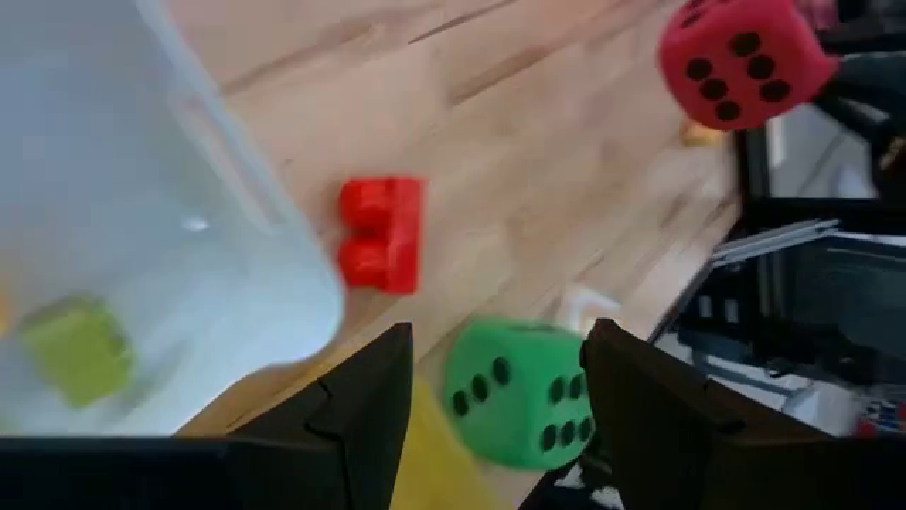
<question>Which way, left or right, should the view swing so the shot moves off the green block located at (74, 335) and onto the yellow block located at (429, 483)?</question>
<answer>right</answer>
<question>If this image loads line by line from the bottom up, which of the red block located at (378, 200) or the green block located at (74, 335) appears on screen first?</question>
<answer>the green block</answer>
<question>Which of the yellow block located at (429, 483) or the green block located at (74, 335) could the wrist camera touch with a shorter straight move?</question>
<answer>the green block</answer>
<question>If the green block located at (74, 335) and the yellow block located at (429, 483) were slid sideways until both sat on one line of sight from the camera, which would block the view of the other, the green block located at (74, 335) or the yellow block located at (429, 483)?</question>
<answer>the green block</answer>
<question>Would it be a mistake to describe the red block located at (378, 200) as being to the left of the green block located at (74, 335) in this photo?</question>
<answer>yes</answer>
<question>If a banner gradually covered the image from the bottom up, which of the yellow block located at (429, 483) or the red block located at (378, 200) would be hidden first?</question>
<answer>the yellow block</answer>
